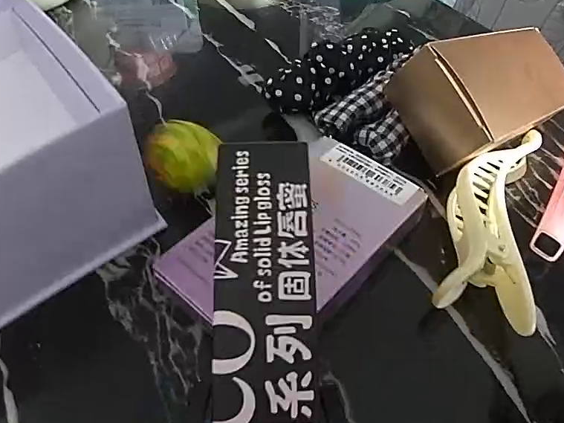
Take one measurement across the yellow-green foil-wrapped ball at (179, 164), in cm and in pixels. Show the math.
True size: about 2.7 cm
Endpoints: (176, 191), (185, 121)
Size in pixels = sqrt((185 - 176)^2 + (191 - 121)^2) = 71 px
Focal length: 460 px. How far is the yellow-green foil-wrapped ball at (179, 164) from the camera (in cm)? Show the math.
Distance from the camera = focal length * true size / size in pixels = 460 * 2.7 / 71 = 17.5 cm
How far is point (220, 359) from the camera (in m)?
0.106
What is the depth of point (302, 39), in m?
0.256
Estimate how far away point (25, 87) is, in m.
0.234
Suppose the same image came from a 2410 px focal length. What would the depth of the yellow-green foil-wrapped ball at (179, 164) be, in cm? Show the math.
Distance from the camera = focal length * true size / size in pixels = 2410 * 2.7 / 71 = 91.6 cm
